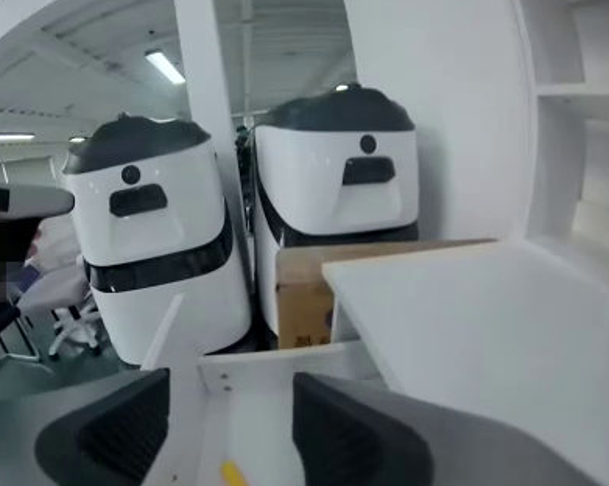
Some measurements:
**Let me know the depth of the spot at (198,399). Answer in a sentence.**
The distance between the lens and the spot at (198,399) is 26.6 cm.

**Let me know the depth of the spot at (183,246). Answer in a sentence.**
The distance between the lens and the spot at (183,246) is 62.5 cm.

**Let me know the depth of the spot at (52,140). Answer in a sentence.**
The distance between the lens and the spot at (52,140) is 283.8 cm.

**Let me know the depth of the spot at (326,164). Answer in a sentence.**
The distance between the lens and the spot at (326,164) is 63.5 cm.

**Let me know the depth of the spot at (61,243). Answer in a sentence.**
The distance between the lens and the spot at (61,243) is 106.5 cm.

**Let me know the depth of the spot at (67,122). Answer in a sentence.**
The distance between the lens and the spot at (67,122) is 280.8 cm.

